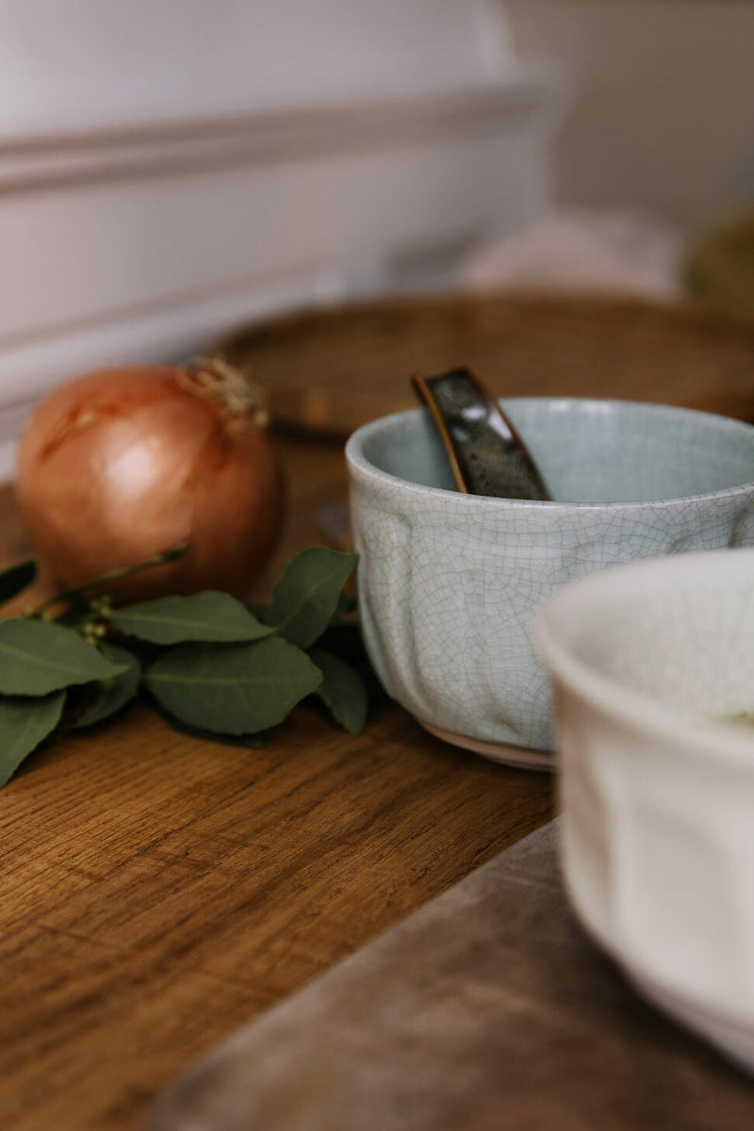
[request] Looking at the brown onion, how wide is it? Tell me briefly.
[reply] Somewhere near 3.2 inches.
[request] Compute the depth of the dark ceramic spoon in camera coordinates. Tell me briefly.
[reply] Roughly 19.3 inches from the viewpoint.
